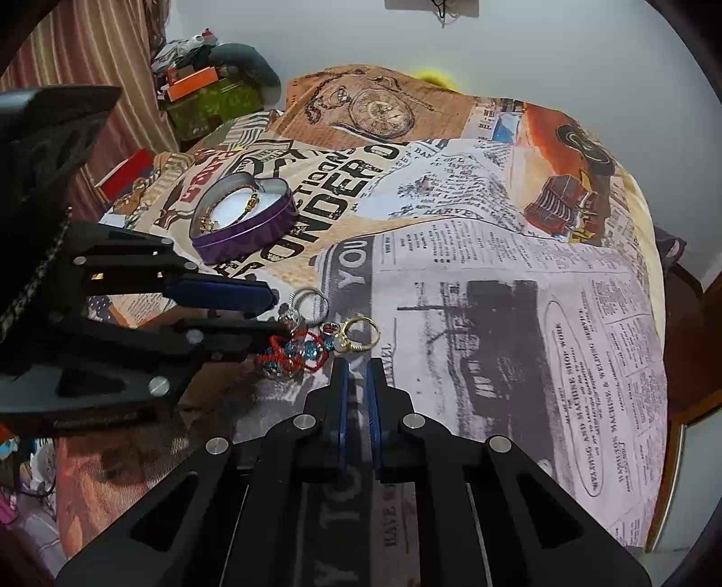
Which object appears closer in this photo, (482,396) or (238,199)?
(482,396)

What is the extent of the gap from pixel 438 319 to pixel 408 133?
445mm

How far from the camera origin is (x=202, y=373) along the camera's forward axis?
0.125 meters

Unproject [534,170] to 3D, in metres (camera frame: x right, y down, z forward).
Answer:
(0.257, -0.180, 0.299)

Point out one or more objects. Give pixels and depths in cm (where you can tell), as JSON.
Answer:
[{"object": "purple heart-shaped tin", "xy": [246, 217], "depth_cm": 22.9}, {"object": "silver ring", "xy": [307, 300]}, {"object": "gold ring", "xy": [361, 334]}, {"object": "printed bedcover", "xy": [497, 271], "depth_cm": 16.2}, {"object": "red beaded bracelet", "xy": [293, 355]}]

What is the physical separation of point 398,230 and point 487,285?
72 mm

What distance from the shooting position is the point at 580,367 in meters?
0.132

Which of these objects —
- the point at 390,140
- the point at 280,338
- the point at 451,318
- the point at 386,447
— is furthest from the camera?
the point at 390,140

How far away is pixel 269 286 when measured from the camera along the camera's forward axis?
16.0 cm

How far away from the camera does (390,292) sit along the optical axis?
0.158m

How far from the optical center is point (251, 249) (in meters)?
0.231

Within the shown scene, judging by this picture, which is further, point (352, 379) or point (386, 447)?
point (352, 379)

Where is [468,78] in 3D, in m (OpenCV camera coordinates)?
(0.524, -0.986, 0.875)

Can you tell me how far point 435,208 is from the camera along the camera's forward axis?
21.4 cm

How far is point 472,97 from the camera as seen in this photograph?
539mm

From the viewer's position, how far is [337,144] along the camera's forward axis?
437 mm

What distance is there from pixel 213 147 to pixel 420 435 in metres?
1.147

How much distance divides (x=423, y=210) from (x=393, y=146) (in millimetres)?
134
